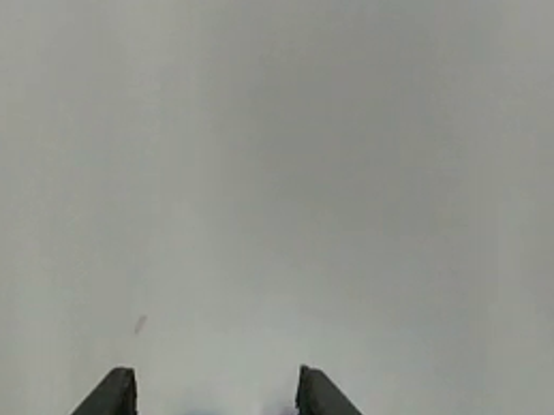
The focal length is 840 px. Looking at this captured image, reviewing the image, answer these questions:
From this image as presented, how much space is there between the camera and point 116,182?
1.098 feet

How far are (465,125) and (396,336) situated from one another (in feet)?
0.251

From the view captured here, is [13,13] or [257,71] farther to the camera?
[13,13]

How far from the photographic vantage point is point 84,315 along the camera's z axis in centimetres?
33.7

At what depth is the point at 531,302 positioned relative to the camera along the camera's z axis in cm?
28.2

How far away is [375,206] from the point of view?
30.0 centimetres

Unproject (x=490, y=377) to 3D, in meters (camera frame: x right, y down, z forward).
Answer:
(0.072, 0.058, 0.285)

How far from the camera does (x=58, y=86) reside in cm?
34.5

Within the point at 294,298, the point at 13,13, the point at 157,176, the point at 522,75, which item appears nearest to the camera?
the point at 522,75

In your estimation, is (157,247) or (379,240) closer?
(379,240)

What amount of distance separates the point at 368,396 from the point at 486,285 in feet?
0.187

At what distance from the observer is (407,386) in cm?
29.4

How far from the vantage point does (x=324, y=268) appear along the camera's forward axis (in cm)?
30.5

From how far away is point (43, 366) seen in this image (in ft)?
1.124

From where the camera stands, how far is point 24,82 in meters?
0.351

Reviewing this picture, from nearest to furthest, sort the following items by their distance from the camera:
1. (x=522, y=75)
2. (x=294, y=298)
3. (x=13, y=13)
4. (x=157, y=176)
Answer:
(x=522, y=75) → (x=294, y=298) → (x=157, y=176) → (x=13, y=13)

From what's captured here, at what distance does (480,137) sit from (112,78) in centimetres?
14.6

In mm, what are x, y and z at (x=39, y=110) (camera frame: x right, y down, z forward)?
(-99, -41, 348)

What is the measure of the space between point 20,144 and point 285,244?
12.5 centimetres

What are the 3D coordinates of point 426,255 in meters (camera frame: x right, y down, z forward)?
(0.052, 0.017, 0.294)

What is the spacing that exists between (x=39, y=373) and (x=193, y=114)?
127 mm

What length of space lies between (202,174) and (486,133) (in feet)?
0.346

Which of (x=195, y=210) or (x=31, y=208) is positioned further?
(x=31, y=208)
